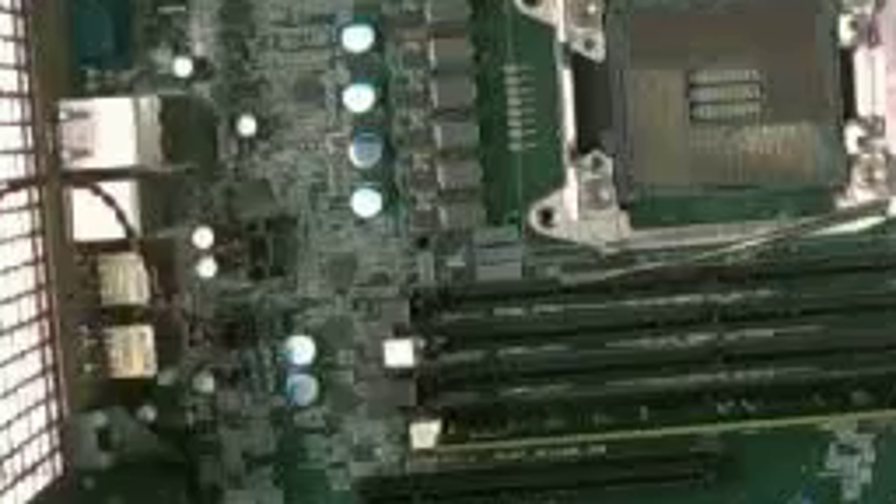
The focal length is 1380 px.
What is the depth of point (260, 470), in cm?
35.4
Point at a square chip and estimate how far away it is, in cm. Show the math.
Pixel: (726, 82)
Opposite edges: (615, 95), (839, 83)
Apparent size = sqrt((839 - 615)^2 + (95 - 83)^2) = 224 px
Actual size ≈ 5.7 cm
Depth = focal length * actual size / apparent size = 1380 * 5.7 / 224 = 35.1 cm
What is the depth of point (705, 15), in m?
0.352
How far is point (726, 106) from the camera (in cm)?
35.2
